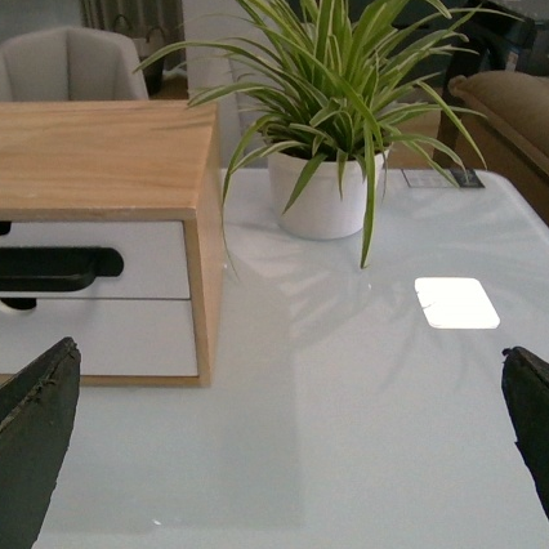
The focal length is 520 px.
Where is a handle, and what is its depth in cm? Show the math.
Pixel: (70, 268)
Edge pixels: (3, 248), (3, 291)
Apparent span = 291 - 248 = 43 px
Physical span ≈ 3.6 cm
Depth = focal length × physical span / apparent span = 520 × 3.6 / 43 = 43.5 cm
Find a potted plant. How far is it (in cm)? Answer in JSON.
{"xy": [327, 81], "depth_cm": 61.7}
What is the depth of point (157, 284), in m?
0.436
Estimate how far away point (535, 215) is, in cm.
80.2
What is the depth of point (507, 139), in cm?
137.4
